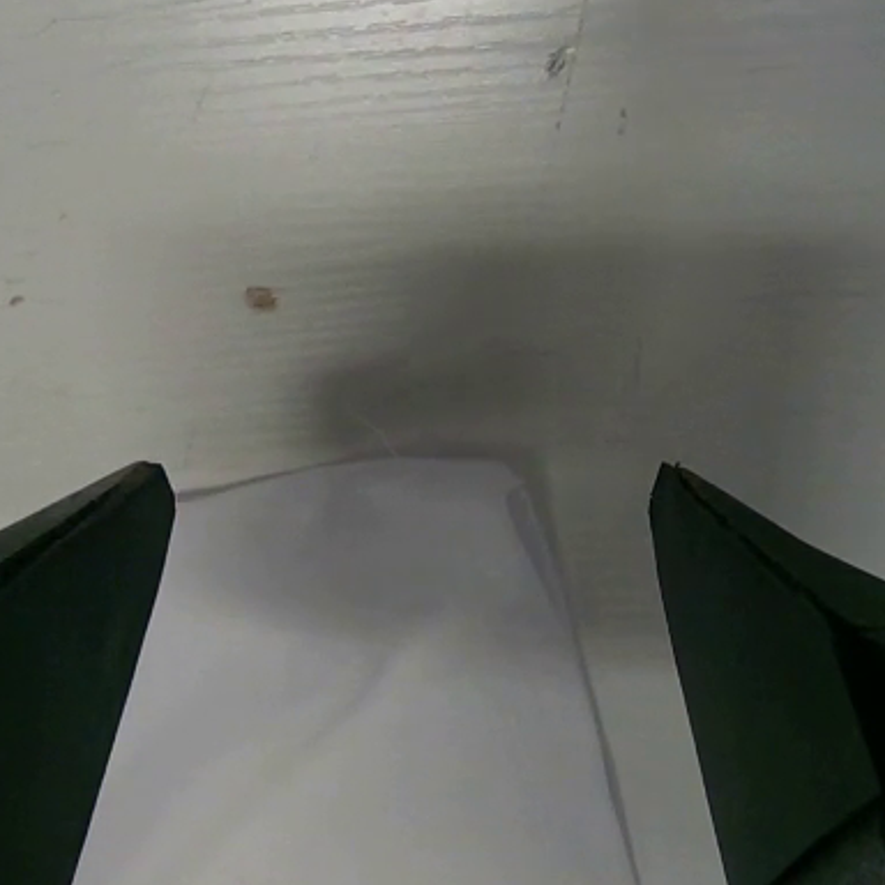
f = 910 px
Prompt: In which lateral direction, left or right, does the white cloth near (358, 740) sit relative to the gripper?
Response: Left

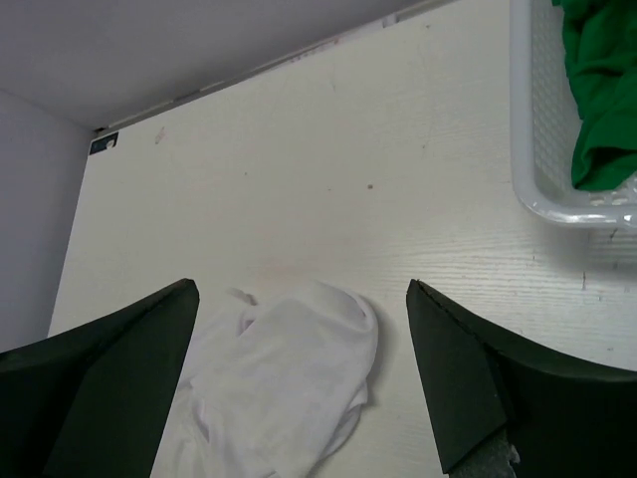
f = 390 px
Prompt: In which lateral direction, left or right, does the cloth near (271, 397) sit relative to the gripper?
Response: Left

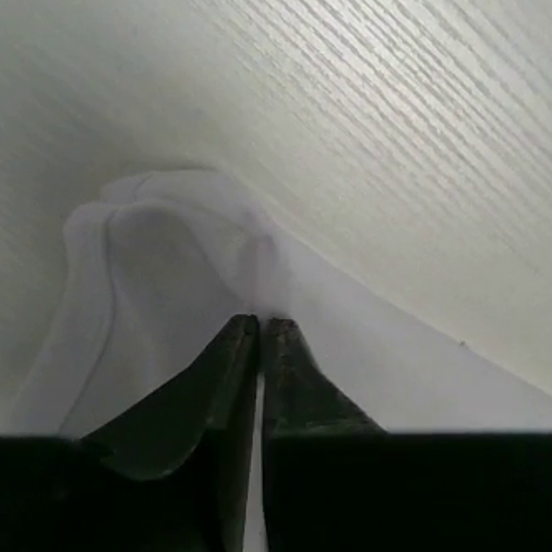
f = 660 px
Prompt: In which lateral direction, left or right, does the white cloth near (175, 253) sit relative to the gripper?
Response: Left

